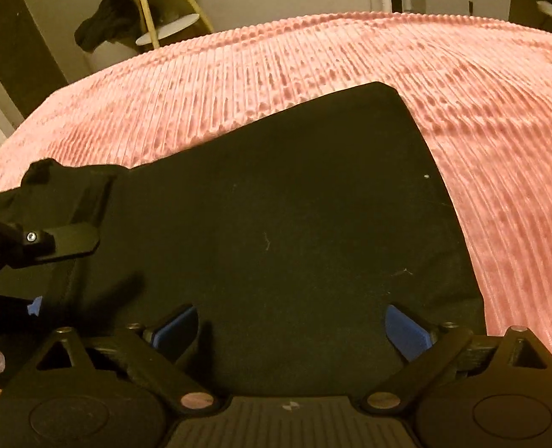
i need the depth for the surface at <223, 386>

approximately 13.3 cm

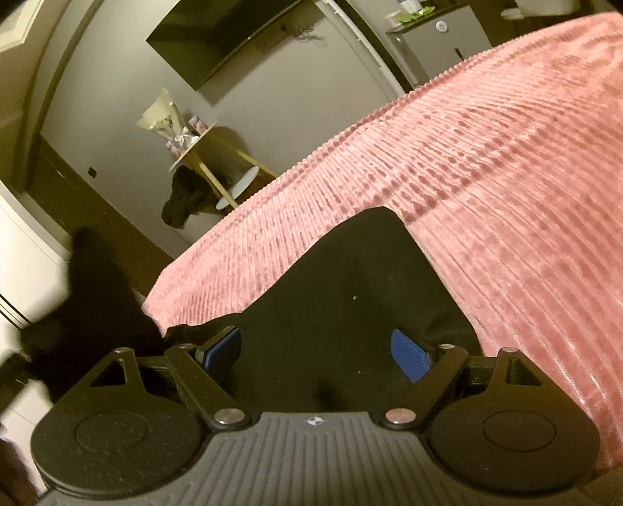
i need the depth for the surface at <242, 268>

approximately 43.3 cm

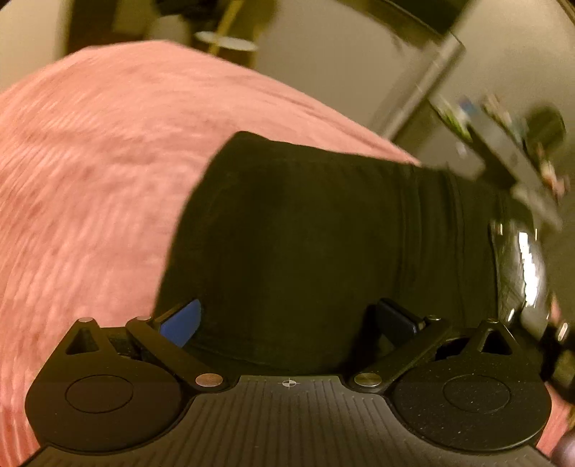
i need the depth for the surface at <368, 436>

approximately 4.2 cm

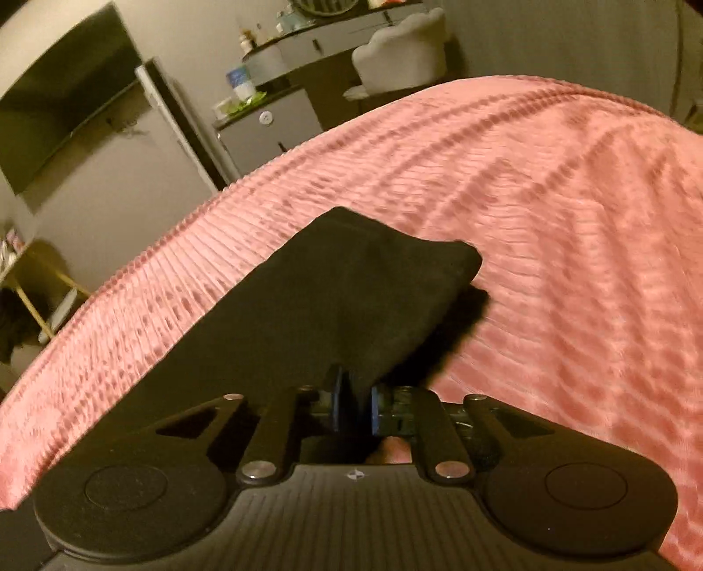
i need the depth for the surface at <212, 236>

approximately 37.8 cm

